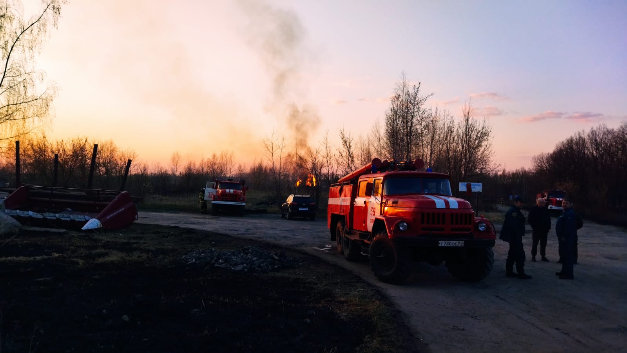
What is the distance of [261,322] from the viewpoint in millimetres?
5250

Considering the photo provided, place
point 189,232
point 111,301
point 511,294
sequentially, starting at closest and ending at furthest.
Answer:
1. point 111,301
2. point 511,294
3. point 189,232

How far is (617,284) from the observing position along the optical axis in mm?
8773

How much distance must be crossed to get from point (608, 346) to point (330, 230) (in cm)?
905

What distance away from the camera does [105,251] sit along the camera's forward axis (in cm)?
1020

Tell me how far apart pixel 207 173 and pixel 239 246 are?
50059 mm

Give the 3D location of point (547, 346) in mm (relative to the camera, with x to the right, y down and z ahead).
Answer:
(3037, 2202, 5078)

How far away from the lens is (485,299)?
742cm

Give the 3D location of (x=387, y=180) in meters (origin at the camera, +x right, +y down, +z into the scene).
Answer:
(1.79, 0.09, 9.44)

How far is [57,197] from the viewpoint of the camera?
51.2ft

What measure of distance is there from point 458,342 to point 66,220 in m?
14.3

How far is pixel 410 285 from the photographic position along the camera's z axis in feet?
27.7

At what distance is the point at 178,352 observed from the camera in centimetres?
412

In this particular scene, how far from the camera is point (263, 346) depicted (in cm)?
446

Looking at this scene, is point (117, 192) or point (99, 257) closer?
point (99, 257)

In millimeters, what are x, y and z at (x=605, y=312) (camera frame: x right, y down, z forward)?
(4977, 2310, 6668)

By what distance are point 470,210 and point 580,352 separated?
12.3 ft

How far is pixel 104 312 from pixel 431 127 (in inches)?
1094

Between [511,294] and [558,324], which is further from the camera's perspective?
[511,294]

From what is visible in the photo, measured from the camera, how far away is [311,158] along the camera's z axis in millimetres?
33781

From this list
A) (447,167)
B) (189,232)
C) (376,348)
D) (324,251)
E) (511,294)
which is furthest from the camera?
(447,167)

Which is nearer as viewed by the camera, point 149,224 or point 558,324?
point 558,324

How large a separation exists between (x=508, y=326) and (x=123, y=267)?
7495mm
